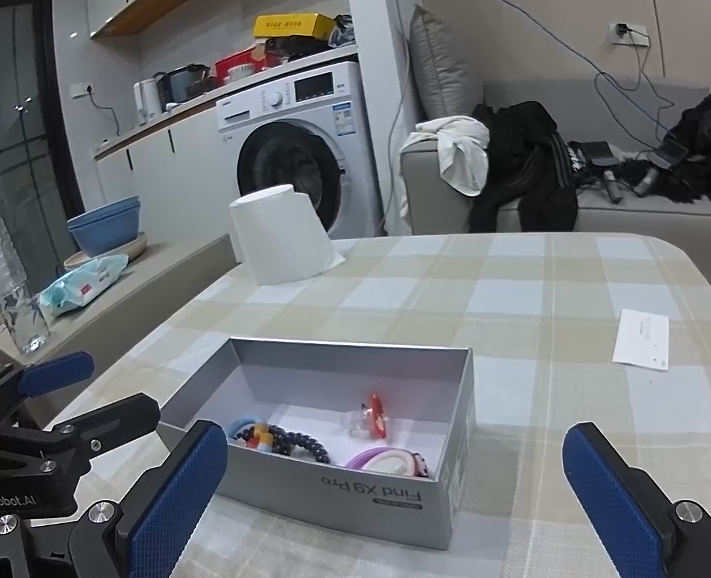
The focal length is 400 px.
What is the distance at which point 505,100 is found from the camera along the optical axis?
1365mm

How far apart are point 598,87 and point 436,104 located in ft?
2.030

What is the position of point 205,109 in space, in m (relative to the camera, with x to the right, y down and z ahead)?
(-0.654, -0.760, 1.511)

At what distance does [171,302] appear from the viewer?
57.1 cm

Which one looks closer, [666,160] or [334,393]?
[334,393]

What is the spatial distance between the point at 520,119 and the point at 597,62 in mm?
609

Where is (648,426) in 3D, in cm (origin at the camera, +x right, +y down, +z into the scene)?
(19.0, 8.9, 20.1)

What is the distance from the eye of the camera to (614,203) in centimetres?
87.7

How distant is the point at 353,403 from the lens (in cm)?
27.8

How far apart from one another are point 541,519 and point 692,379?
0.174 m

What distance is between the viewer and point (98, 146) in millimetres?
1941

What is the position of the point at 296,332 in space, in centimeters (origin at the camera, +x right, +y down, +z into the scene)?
(-6.2, 4.5, 41.7)

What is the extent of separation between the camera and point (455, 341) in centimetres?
34.4

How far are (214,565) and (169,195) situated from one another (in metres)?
1.909

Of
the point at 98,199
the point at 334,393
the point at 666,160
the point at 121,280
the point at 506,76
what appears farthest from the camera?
the point at 98,199

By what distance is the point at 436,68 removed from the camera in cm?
116.9

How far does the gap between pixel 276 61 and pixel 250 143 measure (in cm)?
52.6

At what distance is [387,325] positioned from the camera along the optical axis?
0.392 m

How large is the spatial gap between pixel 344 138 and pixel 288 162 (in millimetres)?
239

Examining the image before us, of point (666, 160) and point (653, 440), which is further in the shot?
point (666, 160)

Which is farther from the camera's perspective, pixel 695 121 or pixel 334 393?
pixel 695 121

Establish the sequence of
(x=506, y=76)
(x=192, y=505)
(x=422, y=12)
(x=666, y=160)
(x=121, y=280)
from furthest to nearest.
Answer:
(x=506, y=76)
(x=422, y=12)
(x=666, y=160)
(x=121, y=280)
(x=192, y=505)

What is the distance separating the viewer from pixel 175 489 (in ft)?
0.241
